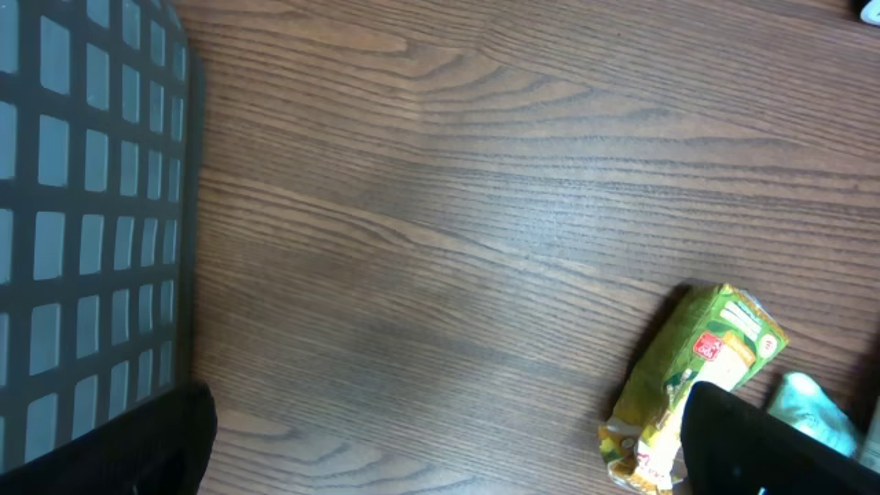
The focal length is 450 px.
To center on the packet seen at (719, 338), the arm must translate right.
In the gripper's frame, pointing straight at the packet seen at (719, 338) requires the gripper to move down.
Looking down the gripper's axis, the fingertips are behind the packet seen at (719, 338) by 6 inches.
